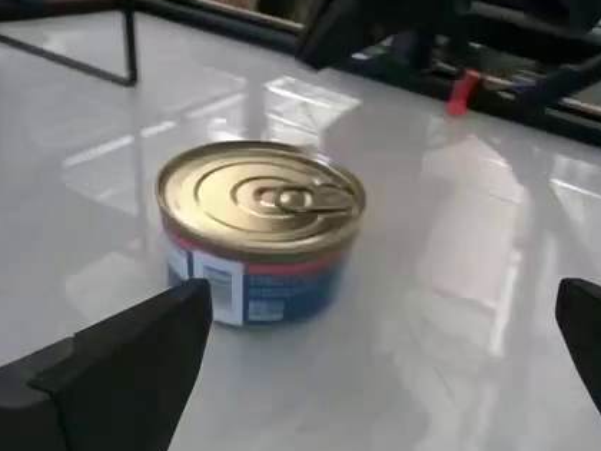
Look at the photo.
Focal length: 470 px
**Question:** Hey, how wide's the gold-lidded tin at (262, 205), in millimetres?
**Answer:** 69 millimetres.

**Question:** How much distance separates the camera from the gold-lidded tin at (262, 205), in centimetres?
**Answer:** 17.3 centimetres.

